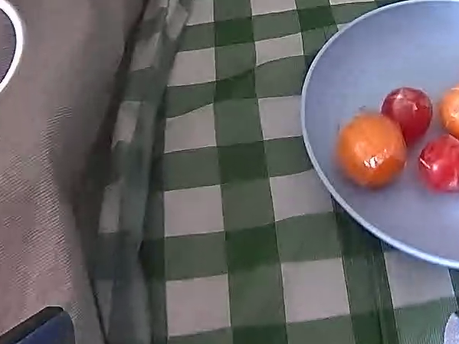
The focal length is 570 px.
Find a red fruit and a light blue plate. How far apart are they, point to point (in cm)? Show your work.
Red fruit: pixel (447, 164), depth ≈ 29.4 cm
Light blue plate: pixel (414, 43), depth ≈ 36.1 cm
Offset across the image ≈ 8.1 cm
Depth offset = 36.1 - 29.4 = 6.7 cm
Straight-line distance = sqrt(offset across the image^2 + depth offset^2) = sqrt(8.1^2 + 6.7^2) = 10.5 cm
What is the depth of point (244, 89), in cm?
36.5
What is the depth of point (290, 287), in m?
0.290
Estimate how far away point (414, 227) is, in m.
0.293
